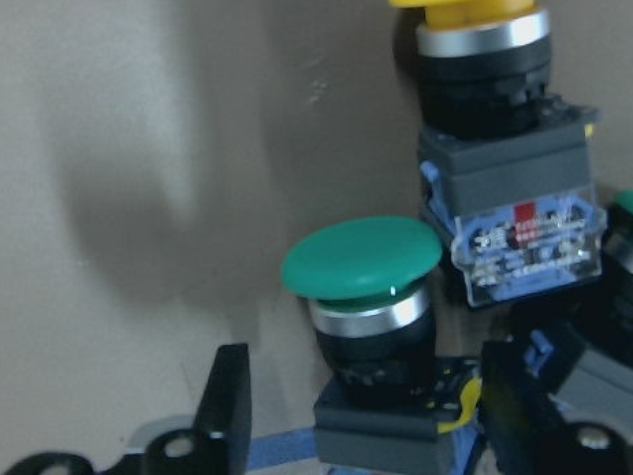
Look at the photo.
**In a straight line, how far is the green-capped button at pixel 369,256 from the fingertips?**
That's about 0.036 m.

